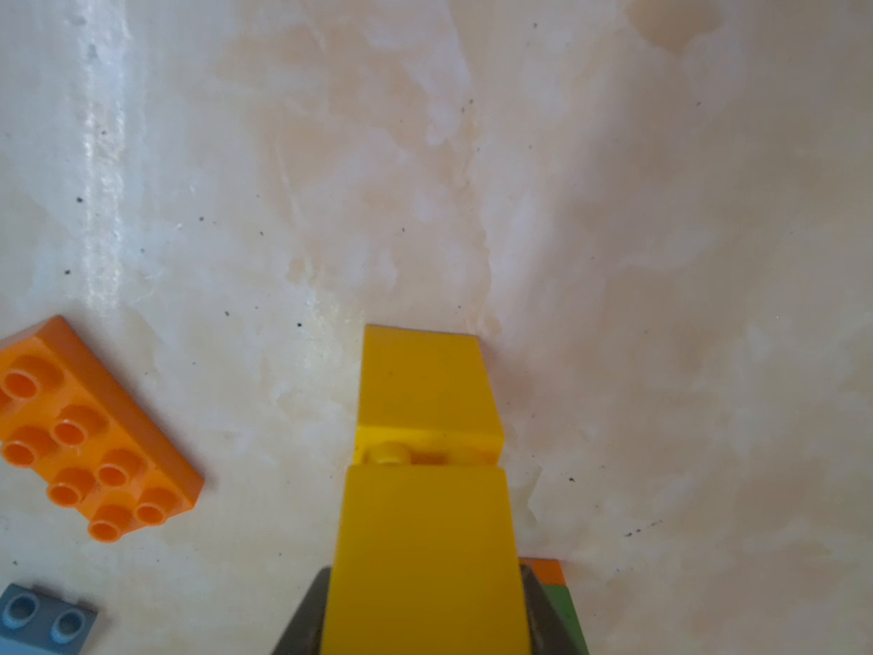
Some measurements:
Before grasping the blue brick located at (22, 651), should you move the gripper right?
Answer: No.
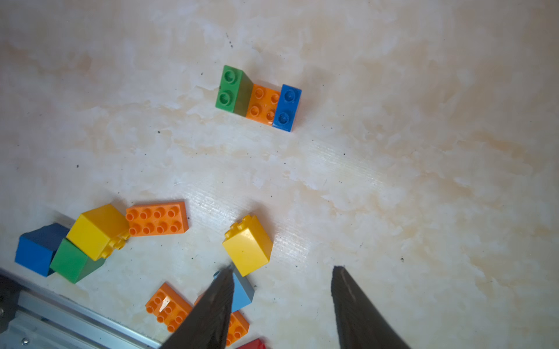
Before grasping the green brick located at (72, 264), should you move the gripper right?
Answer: No.
